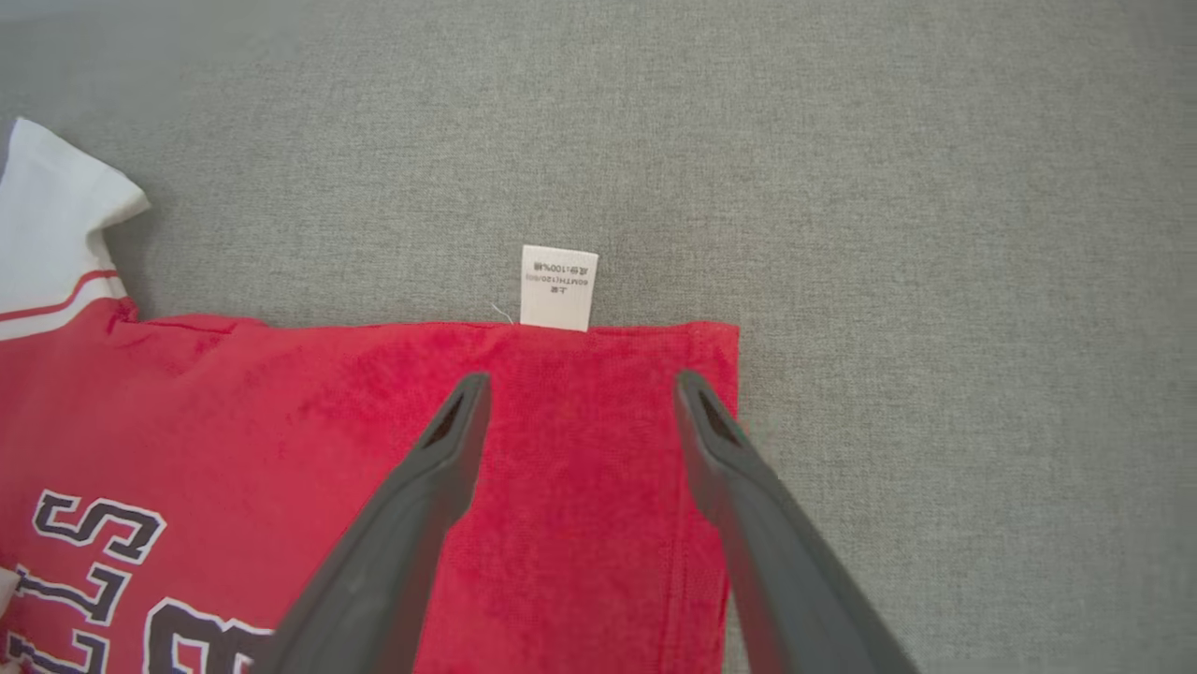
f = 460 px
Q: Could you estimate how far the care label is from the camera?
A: 0.160 meters
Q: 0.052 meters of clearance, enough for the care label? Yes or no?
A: yes
